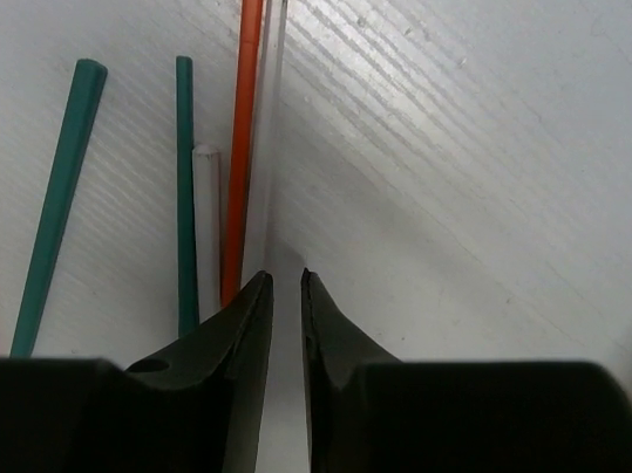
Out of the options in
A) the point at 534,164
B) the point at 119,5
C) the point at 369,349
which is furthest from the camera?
the point at 534,164

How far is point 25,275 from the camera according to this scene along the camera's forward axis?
5.91 inches

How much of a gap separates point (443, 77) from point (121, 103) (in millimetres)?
98

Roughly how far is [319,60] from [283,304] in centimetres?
8.1

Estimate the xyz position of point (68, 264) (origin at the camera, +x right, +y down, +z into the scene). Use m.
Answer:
(-0.082, 0.009, 0.150)

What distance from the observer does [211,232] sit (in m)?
0.149

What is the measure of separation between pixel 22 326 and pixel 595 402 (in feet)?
0.565

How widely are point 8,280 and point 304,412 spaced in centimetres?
11.4

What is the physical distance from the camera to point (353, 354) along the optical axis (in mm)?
82

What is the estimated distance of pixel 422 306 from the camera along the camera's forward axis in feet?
0.539

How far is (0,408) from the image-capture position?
31 mm

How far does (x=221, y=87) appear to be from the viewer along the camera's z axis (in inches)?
5.35

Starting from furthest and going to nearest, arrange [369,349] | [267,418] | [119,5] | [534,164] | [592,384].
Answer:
[267,418] → [534,164] → [119,5] → [369,349] → [592,384]

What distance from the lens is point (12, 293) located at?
0.152m

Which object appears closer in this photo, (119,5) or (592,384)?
(592,384)

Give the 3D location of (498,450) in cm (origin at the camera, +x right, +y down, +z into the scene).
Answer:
(1.2, 1.4, 3.1)

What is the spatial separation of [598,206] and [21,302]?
0.199 meters

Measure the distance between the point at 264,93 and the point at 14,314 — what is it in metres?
0.114

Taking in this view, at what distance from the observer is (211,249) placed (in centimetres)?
15.1

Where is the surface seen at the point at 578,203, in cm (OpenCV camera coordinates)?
(8.9, -1.1, 15.6)

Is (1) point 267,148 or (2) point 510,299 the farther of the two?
(2) point 510,299

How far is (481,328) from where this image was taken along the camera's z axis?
0.169 metres

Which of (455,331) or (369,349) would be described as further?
(455,331)
